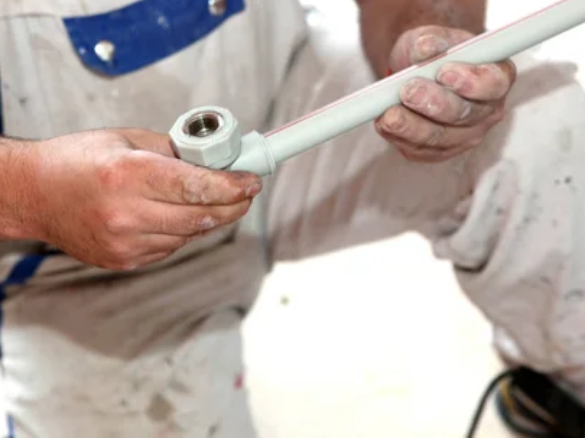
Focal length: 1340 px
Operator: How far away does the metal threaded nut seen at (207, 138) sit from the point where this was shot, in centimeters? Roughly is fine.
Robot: Roughly 91 centimeters.
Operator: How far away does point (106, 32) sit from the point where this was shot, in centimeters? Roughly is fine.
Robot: Roughly 117 centimeters.
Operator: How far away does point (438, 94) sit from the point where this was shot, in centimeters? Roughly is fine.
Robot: Roughly 101 centimeters.
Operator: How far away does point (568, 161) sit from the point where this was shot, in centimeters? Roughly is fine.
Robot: Roughly 118 centimeters.
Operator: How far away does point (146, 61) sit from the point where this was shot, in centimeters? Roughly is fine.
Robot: Roughly 119 centimeters.
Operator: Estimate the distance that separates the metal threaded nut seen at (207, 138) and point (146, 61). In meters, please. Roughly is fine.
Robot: Roughly 0.30 meters.
